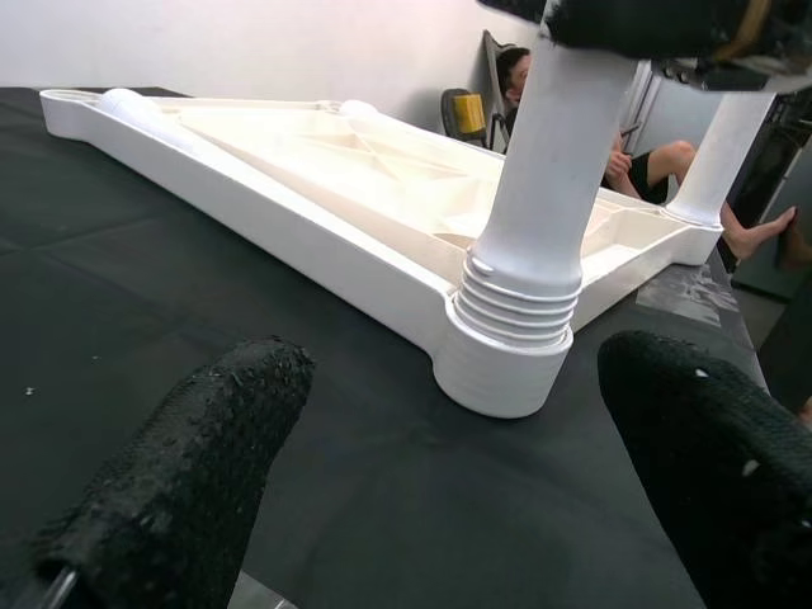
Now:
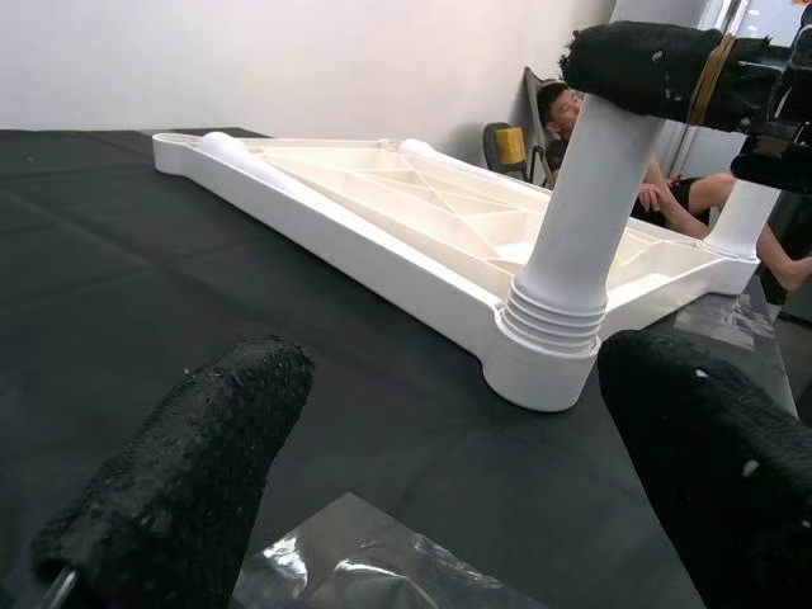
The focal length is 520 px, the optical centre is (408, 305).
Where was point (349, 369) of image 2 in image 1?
hidden
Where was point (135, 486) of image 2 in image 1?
on the gripper
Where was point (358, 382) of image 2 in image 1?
hidden
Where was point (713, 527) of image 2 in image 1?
on the gripper
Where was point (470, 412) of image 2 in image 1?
[415, 425]
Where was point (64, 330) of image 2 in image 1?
out of view
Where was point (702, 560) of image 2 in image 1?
on the gripper
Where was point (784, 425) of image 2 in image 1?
on the gripper
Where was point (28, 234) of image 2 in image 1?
out of view
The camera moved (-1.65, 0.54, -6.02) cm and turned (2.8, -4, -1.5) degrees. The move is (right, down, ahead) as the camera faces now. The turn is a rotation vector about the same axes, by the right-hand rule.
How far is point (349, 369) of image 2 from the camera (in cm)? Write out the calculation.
In image 1: hidden, so can't triangulate
Depth ≈ 29.5 cm
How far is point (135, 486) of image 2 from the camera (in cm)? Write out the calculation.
In image 1: it moves with the camera, so can't triangulate
Depth ≈ 5.8 cm
